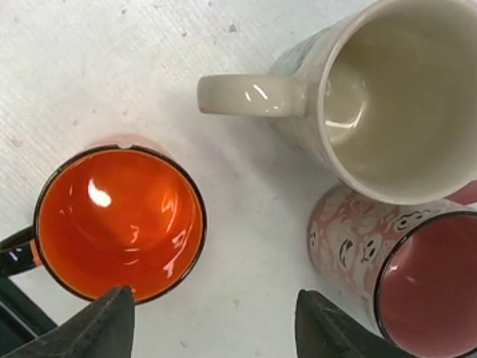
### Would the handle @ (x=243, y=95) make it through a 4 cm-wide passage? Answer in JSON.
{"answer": true}

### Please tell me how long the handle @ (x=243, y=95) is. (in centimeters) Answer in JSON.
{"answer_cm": 5.0}

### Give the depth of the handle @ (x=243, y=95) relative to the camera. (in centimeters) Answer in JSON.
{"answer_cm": 23.0}

